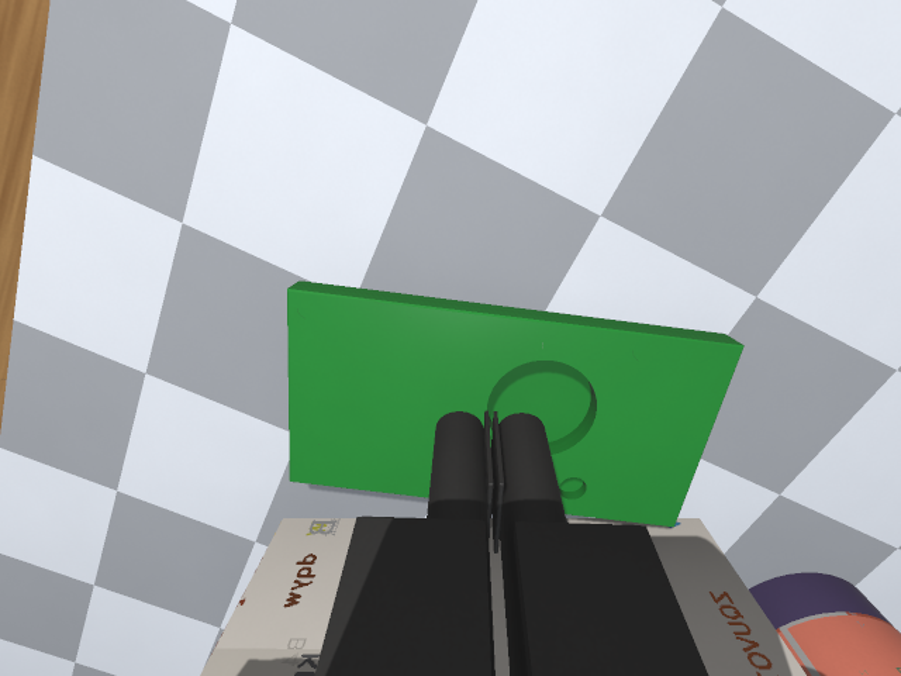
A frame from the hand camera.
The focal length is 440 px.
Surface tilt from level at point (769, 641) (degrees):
90
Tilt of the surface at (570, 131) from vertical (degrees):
90
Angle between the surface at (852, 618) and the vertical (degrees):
1
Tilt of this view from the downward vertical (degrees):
21
